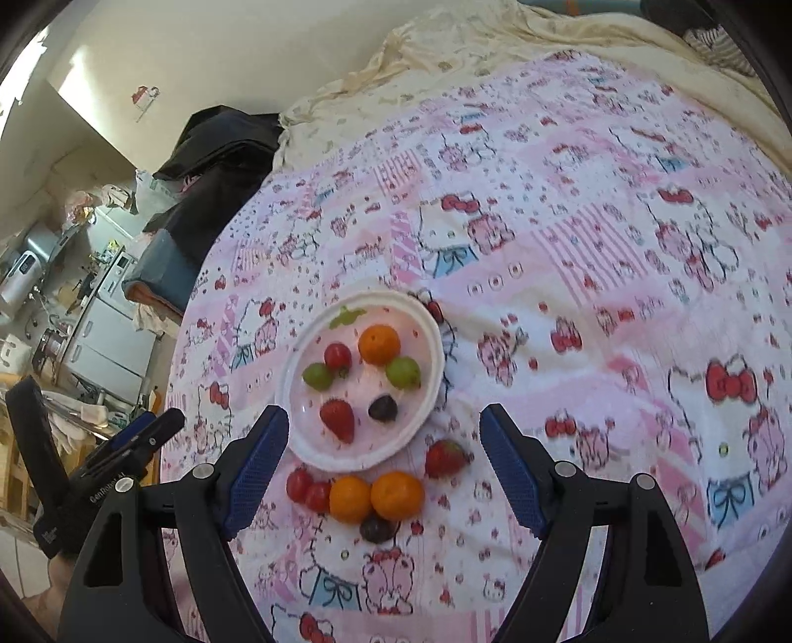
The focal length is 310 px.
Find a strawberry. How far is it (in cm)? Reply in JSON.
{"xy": [338, 419], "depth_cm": 27.8}
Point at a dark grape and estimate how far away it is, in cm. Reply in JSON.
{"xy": [382, 408], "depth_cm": 27.1}
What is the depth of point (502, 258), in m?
0.28
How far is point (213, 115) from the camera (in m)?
0.96
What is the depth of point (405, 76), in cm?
85.5
